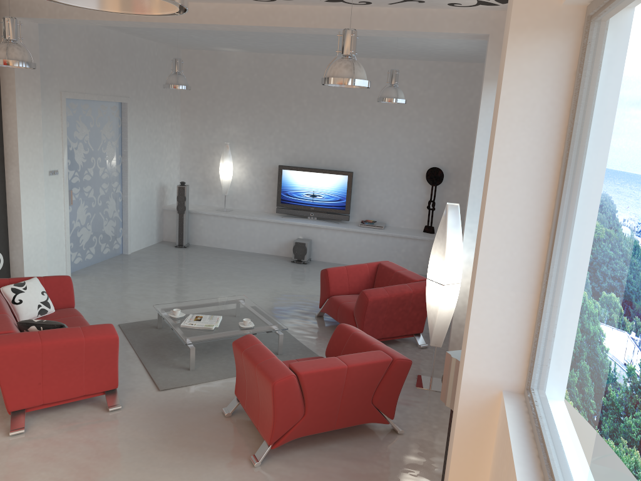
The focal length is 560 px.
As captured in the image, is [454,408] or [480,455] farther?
[454,408]

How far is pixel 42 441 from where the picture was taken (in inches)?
161

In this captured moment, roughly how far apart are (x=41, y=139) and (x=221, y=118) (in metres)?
3.98

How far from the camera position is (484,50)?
297 inches

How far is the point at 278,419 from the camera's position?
3908mm

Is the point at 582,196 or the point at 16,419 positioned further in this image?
the point at 16,419

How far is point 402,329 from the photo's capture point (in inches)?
245

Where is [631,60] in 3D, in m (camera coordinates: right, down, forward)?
(0.96, -0.56, 1.72)

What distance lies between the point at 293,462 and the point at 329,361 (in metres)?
0.78

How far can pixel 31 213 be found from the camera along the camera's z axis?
6.78 m

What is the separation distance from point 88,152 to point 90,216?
95cm

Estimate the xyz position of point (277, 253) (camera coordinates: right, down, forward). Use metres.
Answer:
(-0.77, 0.23, 9.91)

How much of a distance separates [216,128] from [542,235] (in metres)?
8.59

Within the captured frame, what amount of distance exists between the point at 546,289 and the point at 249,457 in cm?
257

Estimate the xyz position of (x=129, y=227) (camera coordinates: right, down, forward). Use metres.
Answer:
(-3.17, -0.22, 9.23)

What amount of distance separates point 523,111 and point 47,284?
4.90 metres

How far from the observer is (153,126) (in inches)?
379

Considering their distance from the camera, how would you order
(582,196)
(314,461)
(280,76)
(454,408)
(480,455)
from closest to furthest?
(582,196) → (480,455) → (454,408) → (314,461) → (280,76)

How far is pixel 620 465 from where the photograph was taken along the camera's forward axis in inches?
54.8

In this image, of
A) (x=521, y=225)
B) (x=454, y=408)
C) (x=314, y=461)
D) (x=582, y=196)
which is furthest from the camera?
(x=314, y=461)

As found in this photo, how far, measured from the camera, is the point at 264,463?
4011mm

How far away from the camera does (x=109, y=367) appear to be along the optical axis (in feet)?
15.0

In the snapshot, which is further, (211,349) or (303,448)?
(211,349)
